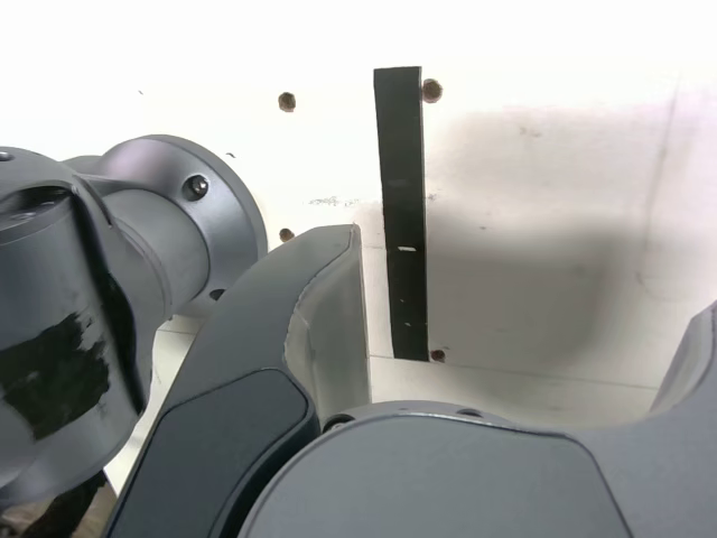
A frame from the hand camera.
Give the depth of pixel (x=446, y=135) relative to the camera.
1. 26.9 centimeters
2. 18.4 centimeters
2. 18.4 centimeters

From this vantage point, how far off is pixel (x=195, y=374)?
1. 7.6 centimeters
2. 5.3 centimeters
1. 7.6 centimeters

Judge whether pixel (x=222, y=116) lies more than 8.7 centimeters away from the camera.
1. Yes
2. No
1. Yes

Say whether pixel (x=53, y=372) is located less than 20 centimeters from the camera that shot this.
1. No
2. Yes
2. Yes

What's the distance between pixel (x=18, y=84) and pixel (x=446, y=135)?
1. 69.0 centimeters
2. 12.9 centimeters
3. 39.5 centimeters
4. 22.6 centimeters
4. 22.6 centimeters

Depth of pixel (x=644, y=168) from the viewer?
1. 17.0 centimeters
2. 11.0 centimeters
1. 17.0 centimeters

